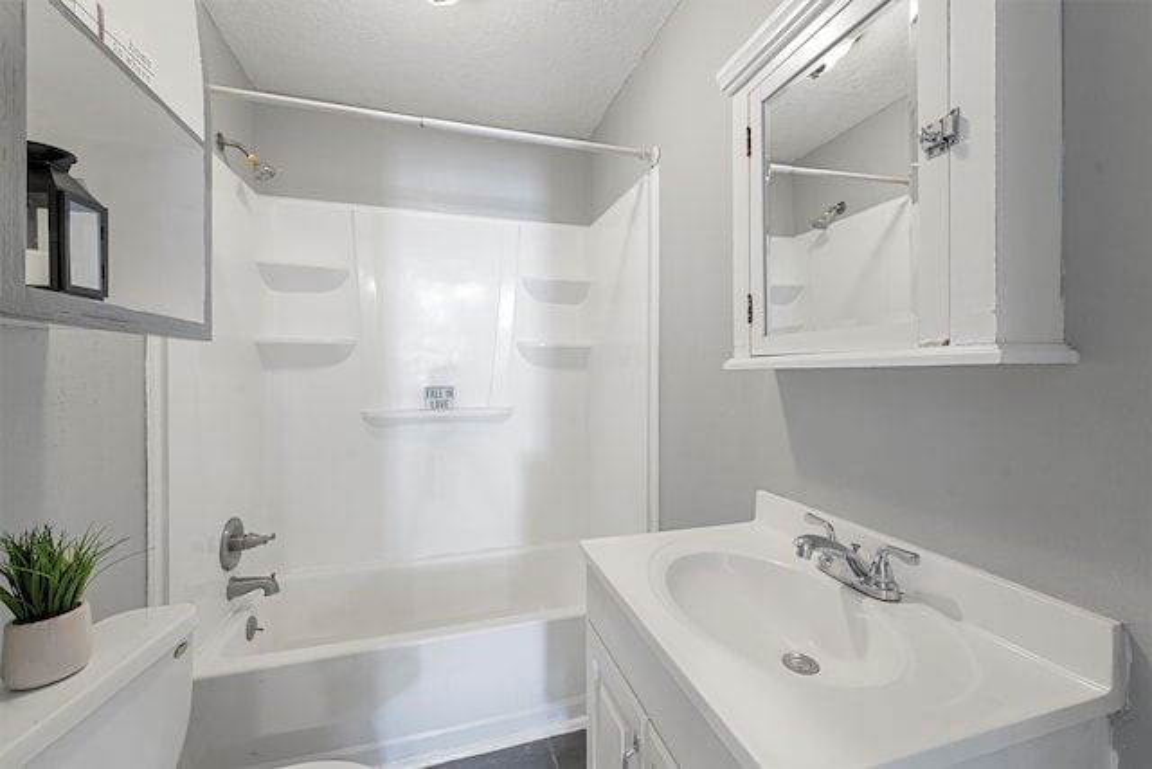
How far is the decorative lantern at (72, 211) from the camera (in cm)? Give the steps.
Edges: (65, 149), (65, 293)
Actual size ~ 24.0 cm
Size in pixels = 293 - 149 = 144 px
Focal length ~ 460 px
Distance = focal length * actual size / size in pixels = 460 * 24.0 / 144 = 76.7 cm
